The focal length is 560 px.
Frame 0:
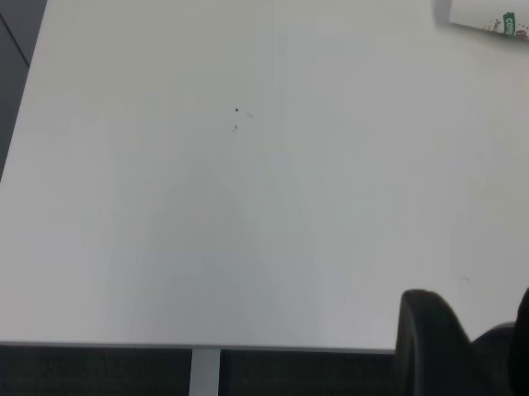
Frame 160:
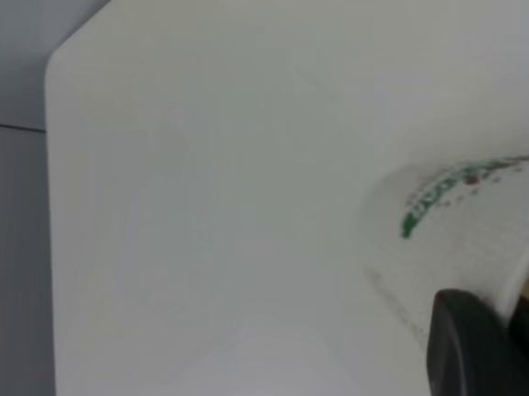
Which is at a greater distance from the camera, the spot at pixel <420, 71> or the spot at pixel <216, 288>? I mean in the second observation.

It's the spot at pixel <216, 288>.

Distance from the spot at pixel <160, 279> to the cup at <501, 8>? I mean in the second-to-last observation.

Close to 44.0 cm.

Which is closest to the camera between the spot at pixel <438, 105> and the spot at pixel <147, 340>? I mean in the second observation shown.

The spot at pixel <438, 105> is nearer.

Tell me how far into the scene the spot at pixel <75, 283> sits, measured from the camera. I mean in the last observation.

I'd estimate 50.9 cm.

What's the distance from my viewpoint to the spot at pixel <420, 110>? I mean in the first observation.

The camera is 56.3 cm from the spot at pixel <420, 110>.

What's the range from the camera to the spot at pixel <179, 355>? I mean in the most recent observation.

Approximately 38.9 cm.

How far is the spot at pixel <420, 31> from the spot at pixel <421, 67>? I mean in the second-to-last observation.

Close to 4.9 cm.

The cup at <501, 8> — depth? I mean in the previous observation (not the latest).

Maybe 59.1 cm.

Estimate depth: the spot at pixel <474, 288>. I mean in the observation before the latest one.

Its depth is about 47.9 cm.

